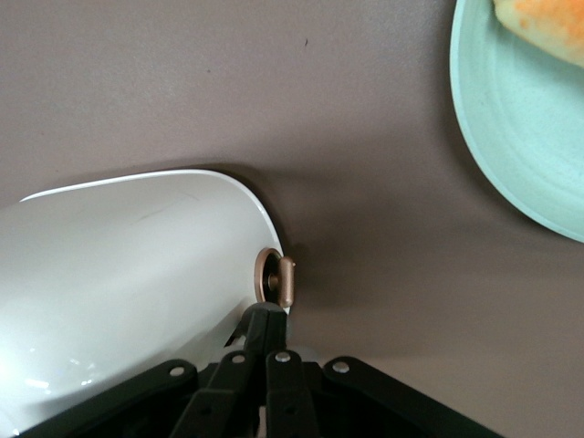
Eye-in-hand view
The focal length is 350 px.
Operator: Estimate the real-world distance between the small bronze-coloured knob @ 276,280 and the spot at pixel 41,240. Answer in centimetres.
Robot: 11.5cm.
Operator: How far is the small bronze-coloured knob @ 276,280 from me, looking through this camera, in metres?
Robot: 0.205m.
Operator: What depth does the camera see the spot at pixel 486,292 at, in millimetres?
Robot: 218mm.
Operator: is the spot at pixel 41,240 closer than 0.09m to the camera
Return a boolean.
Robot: False
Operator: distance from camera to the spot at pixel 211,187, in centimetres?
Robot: 20.0cm.
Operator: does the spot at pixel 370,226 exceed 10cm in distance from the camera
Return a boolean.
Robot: True
